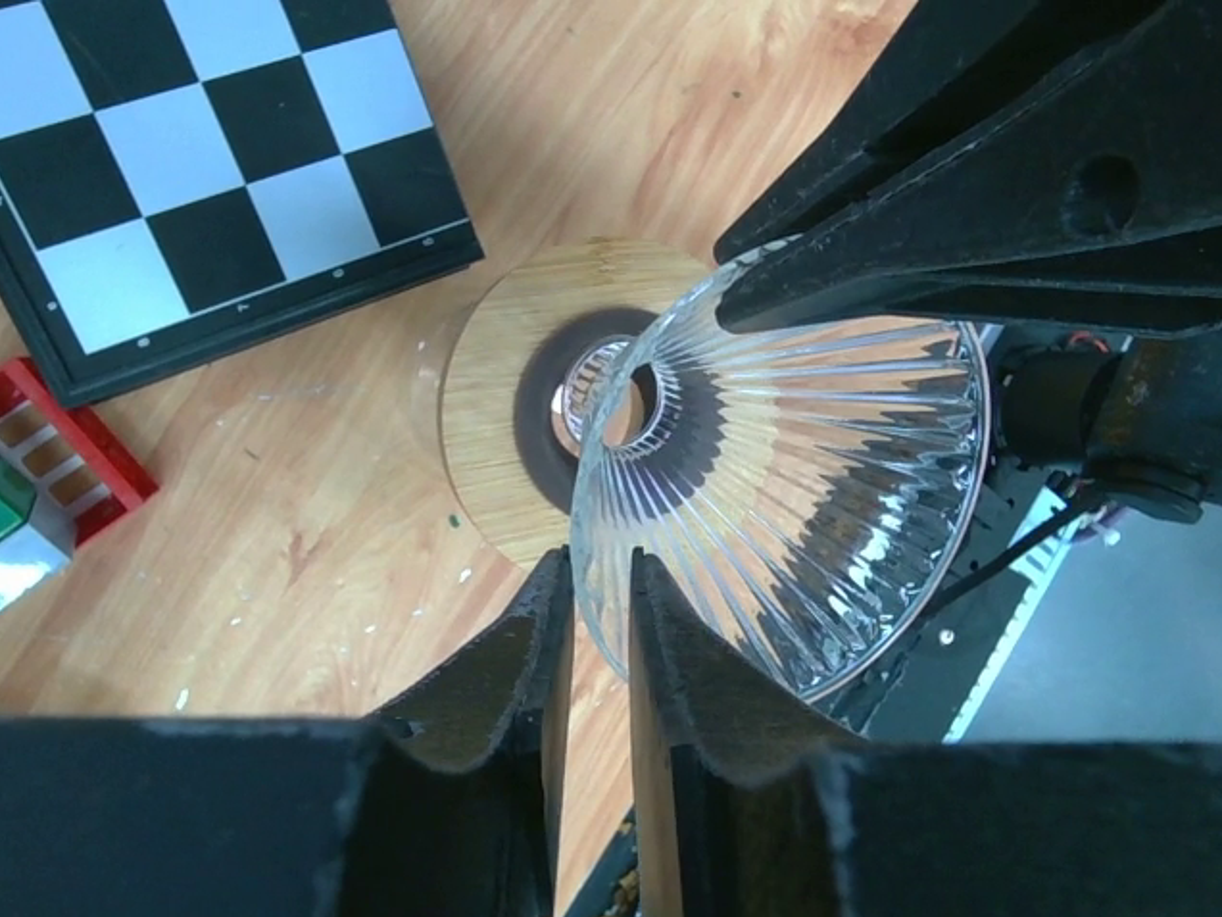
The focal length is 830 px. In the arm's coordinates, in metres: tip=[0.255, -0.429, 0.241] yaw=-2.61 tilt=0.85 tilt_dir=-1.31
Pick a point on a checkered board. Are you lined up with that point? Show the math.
Checkered board: pixel (185, 152)
Going straight down, the gripper lands at: (517, 509)
Offset right in the image ≈ -0.096 m
Offset up in the image ≈ 0.112 m
Image right, in the arm's axes = (cos(yaw), sin(yaw)) = (cos(-2.61), sin(-2.61)) = (-0.862, -0.507)
Image up, in the arm's axes = (-sin(yaw), cos(yaw)) = (0.507, -0.862)
Move = offset right × image right + offset up × image up = -0.096 × (-0.862, -0.507) + 0.112 × (0.507, -0.862) = (0.140, -0.048) m
New position = tip + move = (0.255, -0.429) + (0.140, -0.048) = (0.395, -0.477) m
Distance to move = √(0.140² + (-0.048)²) = 0.148 m
Lined up (within 0.02 m)? 0.148 ≥ 0.02, so no
